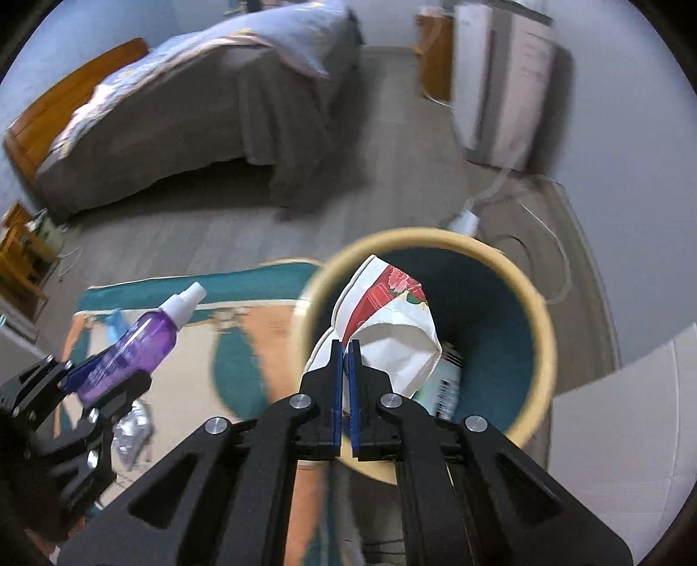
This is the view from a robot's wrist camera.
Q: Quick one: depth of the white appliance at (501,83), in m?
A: Approximately 0.509 m
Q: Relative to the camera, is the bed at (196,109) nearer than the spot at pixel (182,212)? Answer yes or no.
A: Yes
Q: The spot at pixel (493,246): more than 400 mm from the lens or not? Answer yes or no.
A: Yes
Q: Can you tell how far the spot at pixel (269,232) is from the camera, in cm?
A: Approximately 68.9 cm
